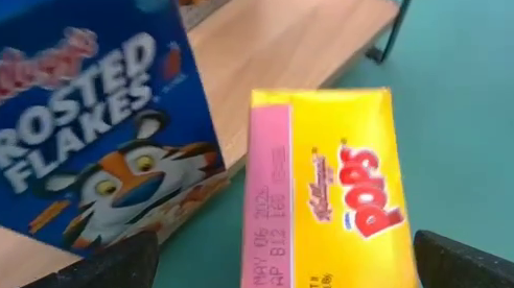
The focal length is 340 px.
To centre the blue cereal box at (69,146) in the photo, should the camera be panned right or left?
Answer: left
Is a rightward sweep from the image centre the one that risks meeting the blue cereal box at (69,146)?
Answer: no
